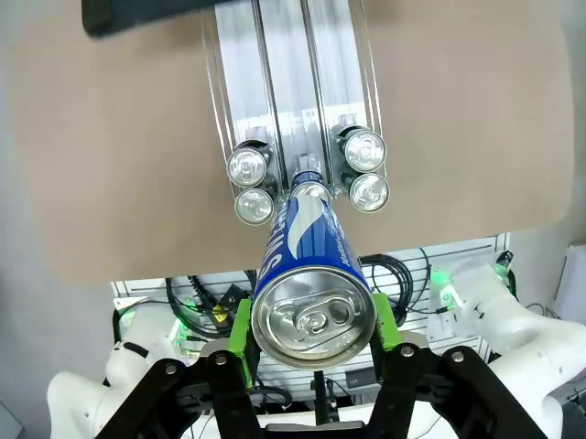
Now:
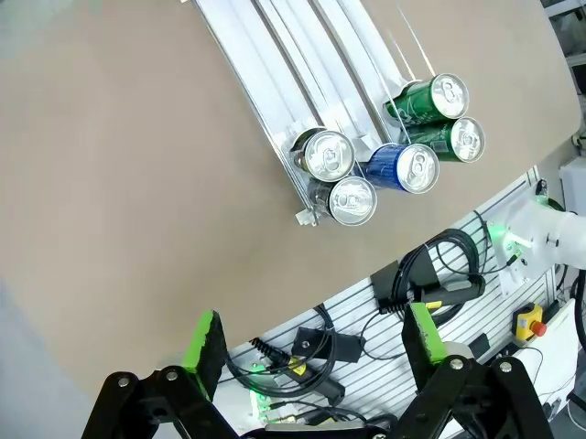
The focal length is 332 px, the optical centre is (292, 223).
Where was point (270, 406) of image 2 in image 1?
[187, 337]
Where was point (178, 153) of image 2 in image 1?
[165, 121]
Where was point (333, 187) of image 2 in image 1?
[241, 192]
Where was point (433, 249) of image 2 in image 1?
[369, 268]
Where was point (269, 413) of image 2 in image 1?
[184, 343]
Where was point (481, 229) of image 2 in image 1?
[424, 269]
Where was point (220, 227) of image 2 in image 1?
[179, 185]
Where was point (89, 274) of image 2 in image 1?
[81, 186]
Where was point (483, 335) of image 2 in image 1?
hidden
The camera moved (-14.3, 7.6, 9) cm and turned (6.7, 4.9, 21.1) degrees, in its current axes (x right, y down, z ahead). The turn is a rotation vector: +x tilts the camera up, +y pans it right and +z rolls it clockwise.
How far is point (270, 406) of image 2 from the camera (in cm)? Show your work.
In image 1: (187, 337)
Lens distortion: too large to triangulate
Estimated depth ≈ 62.5 cm
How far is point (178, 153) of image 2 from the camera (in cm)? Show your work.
In image 1: (165, 121)
Lens distortion: too large to triangulate
Estimated depth ≈ 41.5 cm
